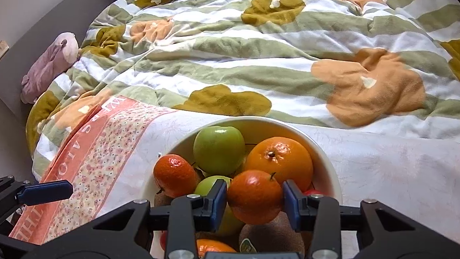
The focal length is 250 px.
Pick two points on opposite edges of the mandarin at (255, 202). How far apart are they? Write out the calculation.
Real size ≈ 3.3 cm
Endpoints: (255, 169), (255, 225)
Size in the image = 225 − 169 = 56 px
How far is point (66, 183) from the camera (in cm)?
17.8
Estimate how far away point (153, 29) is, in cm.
98.6
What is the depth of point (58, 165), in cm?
34.6
